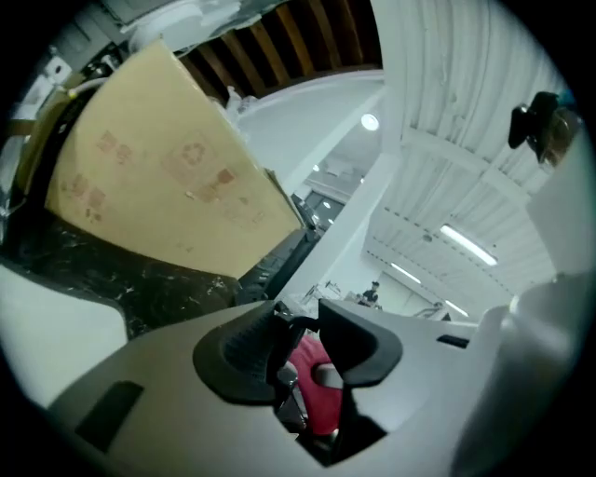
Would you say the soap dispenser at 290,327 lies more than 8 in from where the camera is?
no
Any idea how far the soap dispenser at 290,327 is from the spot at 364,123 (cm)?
372.3 cm
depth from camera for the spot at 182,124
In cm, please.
12.3 cm
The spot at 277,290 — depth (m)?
1.368 m
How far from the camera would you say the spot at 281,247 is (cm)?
103.6 cm
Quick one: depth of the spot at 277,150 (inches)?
29.4 in
